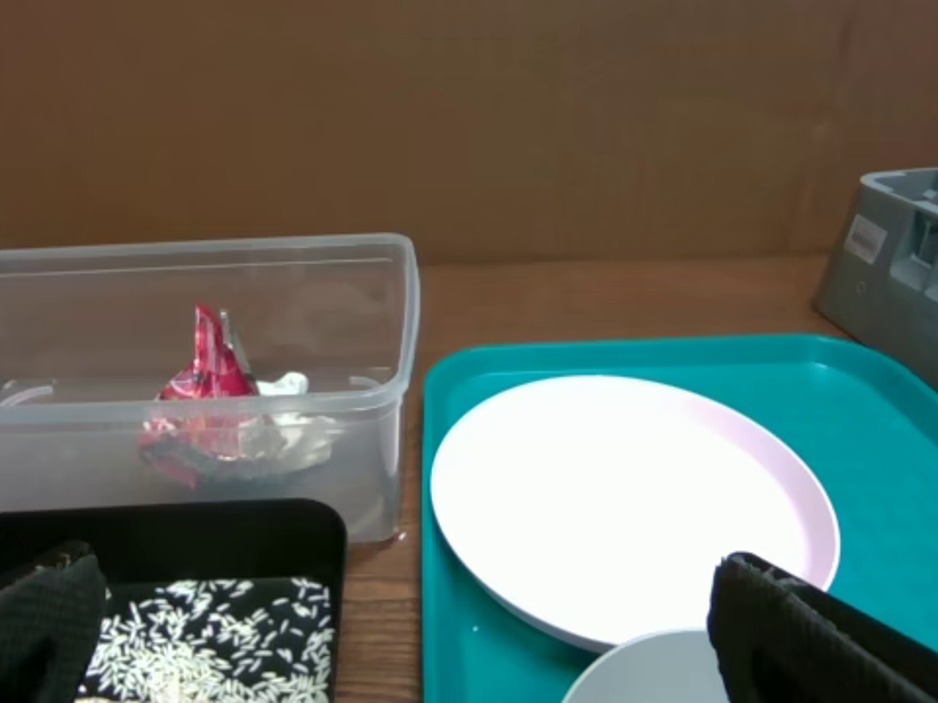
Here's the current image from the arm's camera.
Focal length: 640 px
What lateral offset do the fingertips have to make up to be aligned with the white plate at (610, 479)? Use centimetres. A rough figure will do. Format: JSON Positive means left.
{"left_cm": -11}
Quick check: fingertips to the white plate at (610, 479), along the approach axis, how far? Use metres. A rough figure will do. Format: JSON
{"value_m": 0.20}
